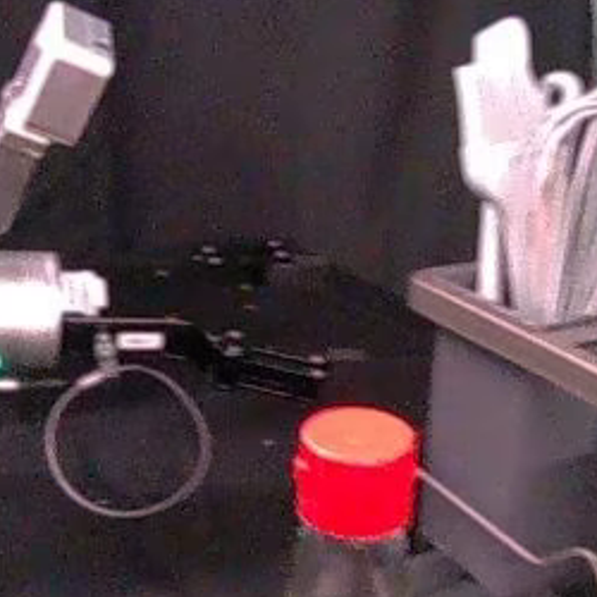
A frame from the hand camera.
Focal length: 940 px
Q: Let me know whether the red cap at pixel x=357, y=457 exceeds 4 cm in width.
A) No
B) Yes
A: A)
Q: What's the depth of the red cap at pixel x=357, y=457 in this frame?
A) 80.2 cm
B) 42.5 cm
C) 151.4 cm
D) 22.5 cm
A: D)
